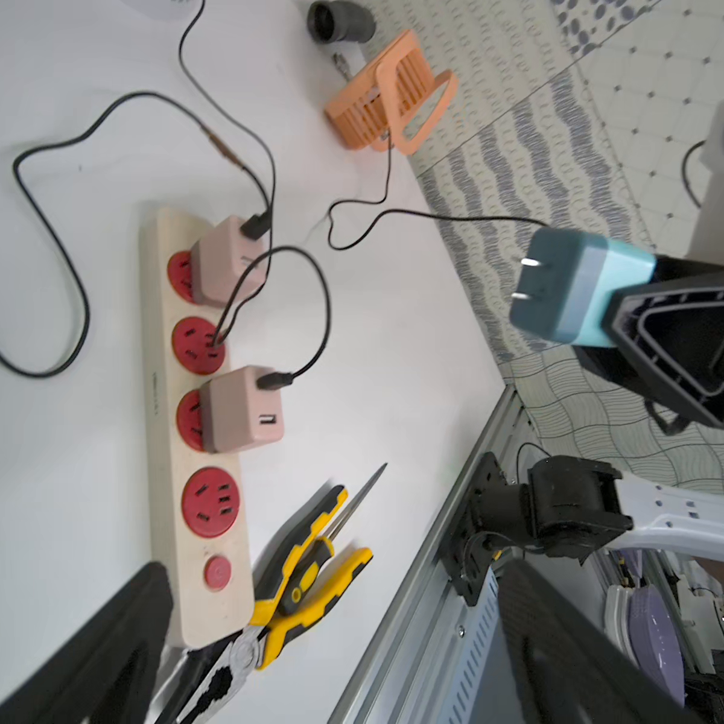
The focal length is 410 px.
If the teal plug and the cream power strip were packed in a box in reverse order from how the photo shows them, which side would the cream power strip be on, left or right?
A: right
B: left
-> A
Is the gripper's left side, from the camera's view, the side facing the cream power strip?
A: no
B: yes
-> B
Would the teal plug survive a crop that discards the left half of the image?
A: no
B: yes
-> B
